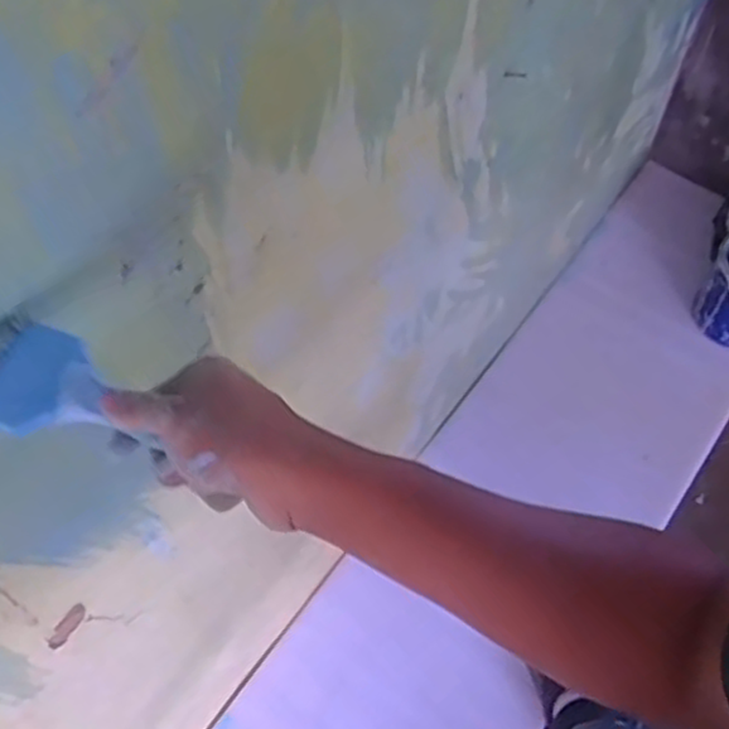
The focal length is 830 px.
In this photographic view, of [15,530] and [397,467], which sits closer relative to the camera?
[397,467]

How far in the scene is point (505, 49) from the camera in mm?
943

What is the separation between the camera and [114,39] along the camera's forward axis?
482 mm

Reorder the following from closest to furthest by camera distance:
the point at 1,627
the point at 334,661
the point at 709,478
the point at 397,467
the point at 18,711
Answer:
the point at 397,467, the point at 1,627, the point at 18,711, the point at 334,661, the point at 709,478

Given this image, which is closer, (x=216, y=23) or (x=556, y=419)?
(x=216, y=23)

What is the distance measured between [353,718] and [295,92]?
3.479 feet

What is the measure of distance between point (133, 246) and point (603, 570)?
377 millimetres

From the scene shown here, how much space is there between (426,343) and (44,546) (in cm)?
72.1

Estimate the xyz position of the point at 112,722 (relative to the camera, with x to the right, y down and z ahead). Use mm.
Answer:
(-308, 439, 998)

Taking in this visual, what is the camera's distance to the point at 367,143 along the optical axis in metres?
0.797

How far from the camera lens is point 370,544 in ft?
1.432

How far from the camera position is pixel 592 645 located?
43.2cm

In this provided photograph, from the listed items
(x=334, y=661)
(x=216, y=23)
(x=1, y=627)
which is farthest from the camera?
(x=334, y=661)

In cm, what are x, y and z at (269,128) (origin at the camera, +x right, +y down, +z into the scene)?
(-7.4, -18.3, 65.1)

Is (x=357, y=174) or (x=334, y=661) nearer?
(x=357, y=174)

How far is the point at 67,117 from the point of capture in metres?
0.483

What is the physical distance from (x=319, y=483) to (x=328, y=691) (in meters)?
1.068

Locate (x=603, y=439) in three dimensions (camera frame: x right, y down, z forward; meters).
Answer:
(0.485, 0.153, 1.665)

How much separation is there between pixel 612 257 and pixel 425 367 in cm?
70.7

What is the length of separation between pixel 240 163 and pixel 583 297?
127.4cm

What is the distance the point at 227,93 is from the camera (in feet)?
1.935

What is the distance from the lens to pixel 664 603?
418 mm

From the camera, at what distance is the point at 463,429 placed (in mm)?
1600
